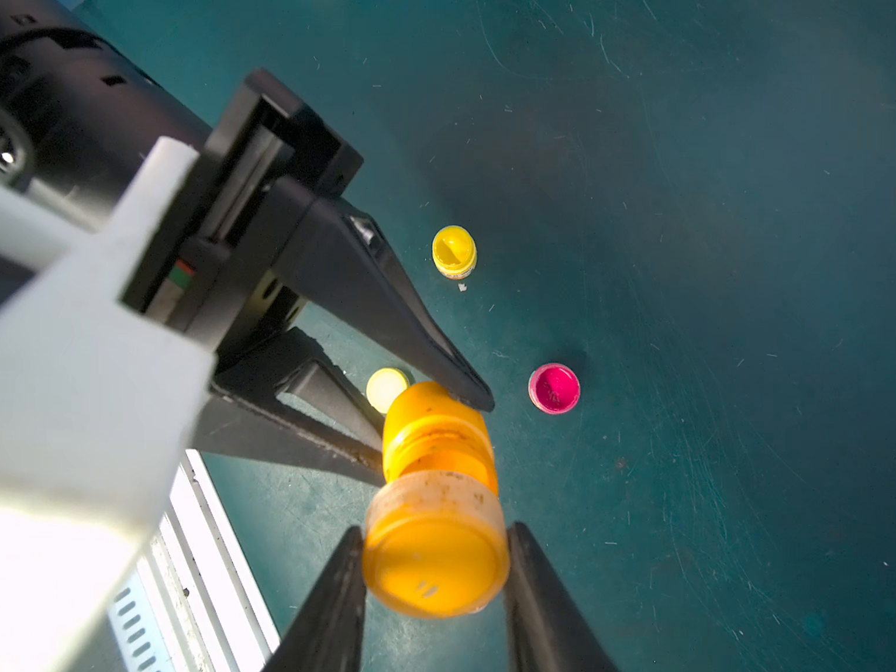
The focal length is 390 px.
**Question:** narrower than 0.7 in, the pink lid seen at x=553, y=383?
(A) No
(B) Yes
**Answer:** (A) No

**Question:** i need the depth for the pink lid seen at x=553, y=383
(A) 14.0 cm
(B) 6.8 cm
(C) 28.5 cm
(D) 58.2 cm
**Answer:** (C) 28.5 cm

